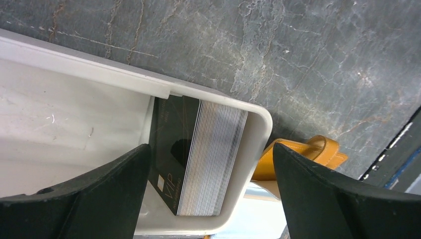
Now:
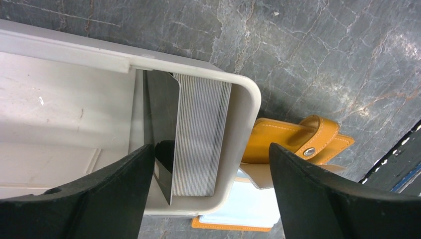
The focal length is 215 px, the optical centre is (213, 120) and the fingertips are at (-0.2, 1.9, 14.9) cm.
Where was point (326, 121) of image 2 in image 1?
[330, 140]
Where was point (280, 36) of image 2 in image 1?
[289, 69]
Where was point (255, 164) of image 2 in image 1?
[267, 181]
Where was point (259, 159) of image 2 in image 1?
[270, 175]
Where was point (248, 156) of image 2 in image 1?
[260, 173]
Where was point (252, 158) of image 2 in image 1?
[264, 175]
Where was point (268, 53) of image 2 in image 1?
[279, 83]
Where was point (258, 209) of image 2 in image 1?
[264, 224]
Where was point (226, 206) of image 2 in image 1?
[235, 224]
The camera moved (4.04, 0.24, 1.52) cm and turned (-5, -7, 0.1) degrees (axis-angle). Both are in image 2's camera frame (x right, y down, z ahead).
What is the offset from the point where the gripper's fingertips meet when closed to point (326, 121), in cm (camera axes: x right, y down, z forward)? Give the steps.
Same point in image 1: (330, 140)
Lens distortion: small
With the camera's turn undone = (330, 140) rotated by (5, 7, -0.1) degrees = (366, 122)
Disparity in x = 366 - 326 = 40 px
Pixels from centre = 366 - 213 = 153 px
Depth = (focal length * move right - pixels from centre * move ahead) / disparity = (215 * 4.04 - 153 * 1.52) / 40 = (868.6 - 232.56) / 40 = 636.04 / 40 = 15.9 cm
Right of the camera = (x - centre x) * depth / focal length = (326 - 213) * 15.9 / 215 = 8.4 cm
Down from the camera = (y - centre y) * depth / focal length = (121 - 120) * 15.9 / 215 = 0.1 cm
From the fingertips = (right, down, depth) - fingertips = (8.4, 0.1, 15.9) - (-0.2, 1.9, 14.9) = (8.6, -1.8, 1.0) cm
Between the fingers? no
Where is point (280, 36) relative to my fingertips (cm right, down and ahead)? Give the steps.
Same point in image 1: (289, 69)
Lens distortion: small
With the camera's turn undone = (289, 69) rotated by (5, 7, -0.1) degrees = (322, 45)
Disparity in x = 322 - 280 = 42 px
Pixels from centre = 322 - 213 = 109 px
Depth = (focal length * move right - pixels from centre * move ahead) / disparity = (215 * 4.04 - 109 * 1.52) / 42 = (868.6 - 165.68) / 42 = 702.92 / 42 = 16.7 cm
Right of the camera = (x - centre x) * depth / focal length = (280 - 213) * 16.7 / 215 = 5.2 cm
Down from the camera = (y - centre y) * depth / focal length = (36 - 120) * 16.7 / 215 = -6.5 cm
From the fingertips = (right, down, depth) - fingertips = (5.2, -6.5, 16.7) - (-0.2, 1.9, 14.9) = (5.4, -8.4, 1.8) cm
Between the fingers? no
